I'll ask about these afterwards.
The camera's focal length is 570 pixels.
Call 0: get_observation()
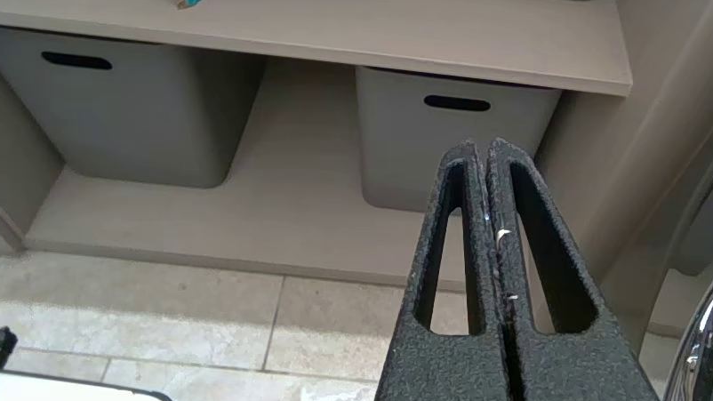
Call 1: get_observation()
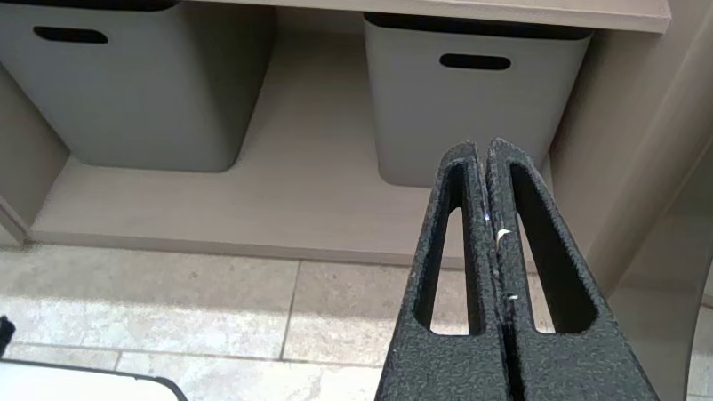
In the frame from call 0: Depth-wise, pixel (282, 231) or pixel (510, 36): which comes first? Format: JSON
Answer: {"result": "pixel (510, 36)"}
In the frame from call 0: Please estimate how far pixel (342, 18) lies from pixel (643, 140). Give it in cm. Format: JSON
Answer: {"result_cm": 31.9}
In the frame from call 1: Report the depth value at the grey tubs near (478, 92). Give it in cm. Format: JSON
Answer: {"result_cm": 70.0}
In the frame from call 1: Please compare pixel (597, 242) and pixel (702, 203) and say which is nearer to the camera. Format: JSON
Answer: {"result": "pixel (702, 203)"}
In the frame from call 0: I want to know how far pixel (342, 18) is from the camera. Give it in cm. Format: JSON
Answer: {"result_cm": 56.9}
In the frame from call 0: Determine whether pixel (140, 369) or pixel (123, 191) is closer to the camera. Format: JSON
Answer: {"result": "pixel (140, 369)"}
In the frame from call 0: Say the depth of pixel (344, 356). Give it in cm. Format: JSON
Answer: {"result_cm": 84.3}
